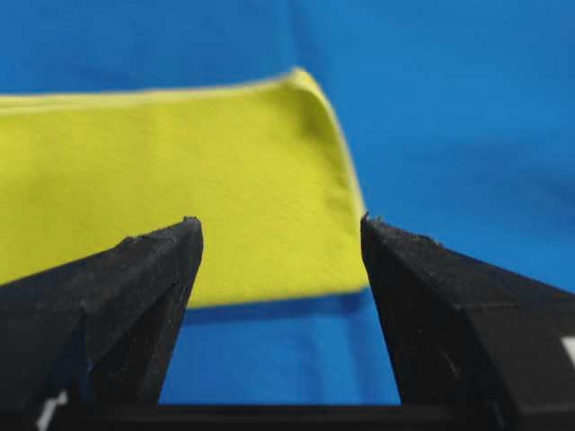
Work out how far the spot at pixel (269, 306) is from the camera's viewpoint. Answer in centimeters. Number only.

31.6

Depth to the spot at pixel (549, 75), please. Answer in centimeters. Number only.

37.1

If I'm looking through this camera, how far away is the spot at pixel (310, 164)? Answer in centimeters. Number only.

34.4

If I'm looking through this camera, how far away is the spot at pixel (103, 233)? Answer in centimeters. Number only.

33.6

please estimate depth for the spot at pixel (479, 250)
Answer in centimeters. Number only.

32.6

